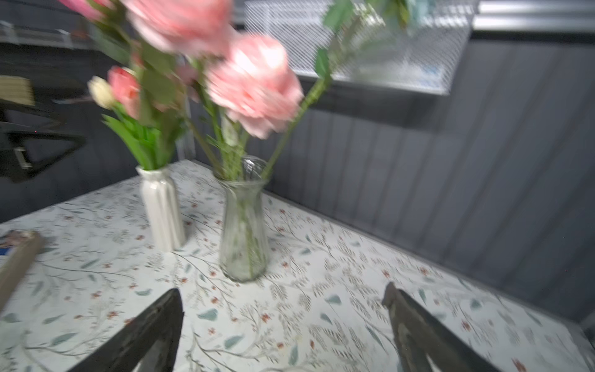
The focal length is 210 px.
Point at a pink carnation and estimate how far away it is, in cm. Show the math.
Pixel: (255, 86)
Opposite edges: (231, 119), (286, 52)
Apparent size = √((286 - 231)² + (119 - 52)²) = 87 px
Real size ≈ 6.7 cm
Distance from the camera = focal length · real size / apparent size = 210 · 6.7 / 87 = 16.2 cm
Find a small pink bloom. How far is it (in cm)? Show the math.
Pixel: (125, 84)
Opposite edges: (117, 66), (138, 118)
Apparent size = √((138 - 117)² + (118 - 66)²) = 56 px
Real size ≈ 7.4 cm
Distance from the camera = focal length · real size / apparent size = 210 · 7.4 / 56 = 27.8 cm
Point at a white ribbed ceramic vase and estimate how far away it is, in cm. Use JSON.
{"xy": [158, 186], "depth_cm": 38.2}
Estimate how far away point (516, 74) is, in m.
0.338
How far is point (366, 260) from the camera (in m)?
0.484
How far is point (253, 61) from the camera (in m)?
0.159
